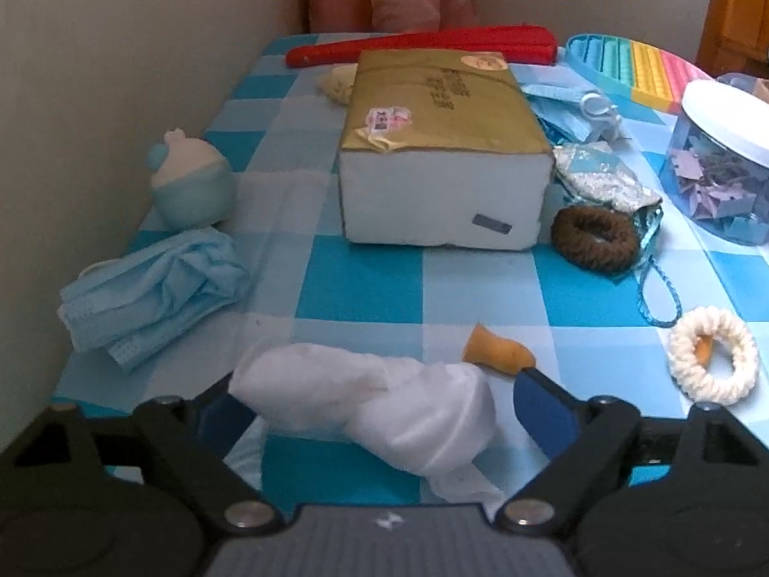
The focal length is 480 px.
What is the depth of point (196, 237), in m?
0.194
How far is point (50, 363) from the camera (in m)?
0.172
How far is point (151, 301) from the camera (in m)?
0.179
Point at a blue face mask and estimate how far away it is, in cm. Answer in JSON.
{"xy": [151, 292], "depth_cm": 17.9}
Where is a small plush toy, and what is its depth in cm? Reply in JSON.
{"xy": [190, 183], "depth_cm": 22.0}
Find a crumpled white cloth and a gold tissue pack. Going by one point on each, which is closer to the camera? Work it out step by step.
Crumpled white cloth: pixel (382, 407), depth ≈ 13.1 cm
Gold tissue pack: pixel (439, 150), depth ≈ 19.8 cm
Depths: 13.1 < 19.8
Closer: crumpled white cloth
